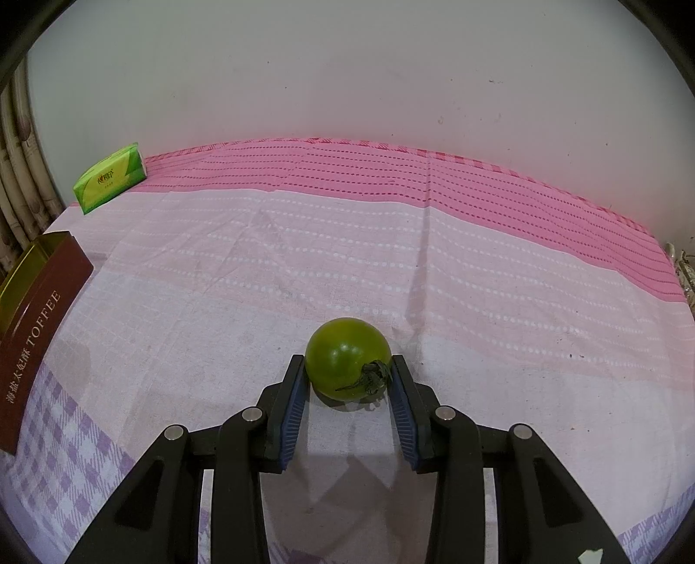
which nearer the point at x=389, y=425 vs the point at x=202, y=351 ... The point at x=389, y=425
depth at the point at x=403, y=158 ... 29 centimeters
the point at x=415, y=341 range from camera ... 13 centimeters
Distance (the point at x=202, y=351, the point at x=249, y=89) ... 38 centimeters
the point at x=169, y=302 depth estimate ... 16 centimeters
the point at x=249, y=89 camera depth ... 29 centimeters
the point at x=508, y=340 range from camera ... 13 centimeters
